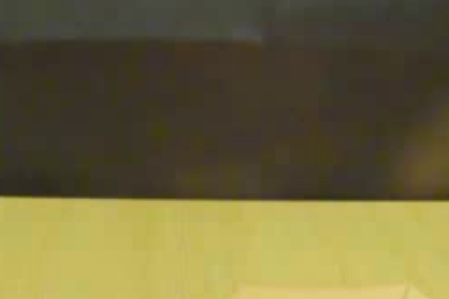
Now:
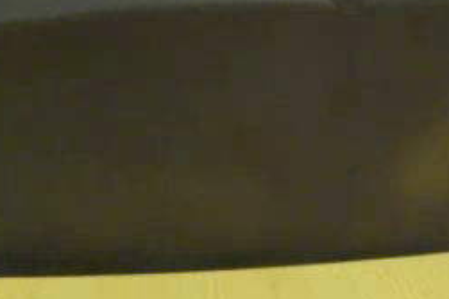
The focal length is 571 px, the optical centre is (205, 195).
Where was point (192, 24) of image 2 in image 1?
[178, 49]
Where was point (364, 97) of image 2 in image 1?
[279, 98]
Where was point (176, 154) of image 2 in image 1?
[162, 126]
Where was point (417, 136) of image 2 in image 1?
[312, 124]
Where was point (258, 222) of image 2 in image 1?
[209, 170]
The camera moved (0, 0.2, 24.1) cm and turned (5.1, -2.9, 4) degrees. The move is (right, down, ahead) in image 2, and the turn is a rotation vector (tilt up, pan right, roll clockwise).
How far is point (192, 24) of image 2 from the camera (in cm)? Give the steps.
Match in image 1: (178, 49)
Lens distortion: too large to triangulate
Depth by eye ≈ 33.0 cm
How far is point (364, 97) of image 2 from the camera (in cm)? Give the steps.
Match in image 1: (279, 98)
Lens distortion: too large to triangulate
Depth by eye ≈ 34.9 cm
